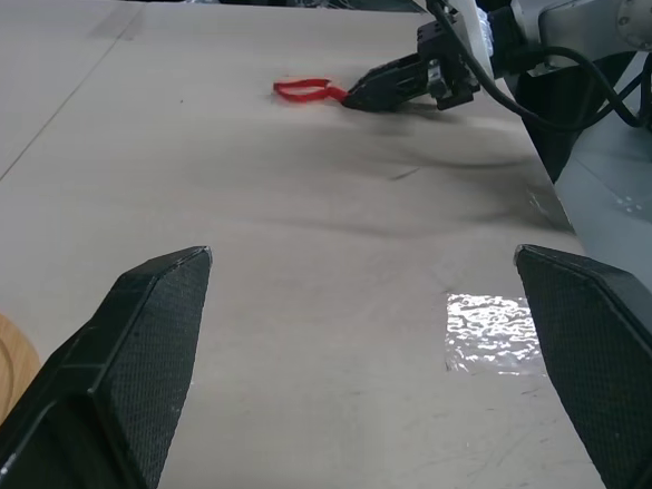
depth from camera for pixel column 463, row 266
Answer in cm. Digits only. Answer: 25.8
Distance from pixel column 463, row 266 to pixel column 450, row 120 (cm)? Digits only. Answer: 15.8
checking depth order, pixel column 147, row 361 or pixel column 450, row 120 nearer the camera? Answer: pixel column 147, row 361
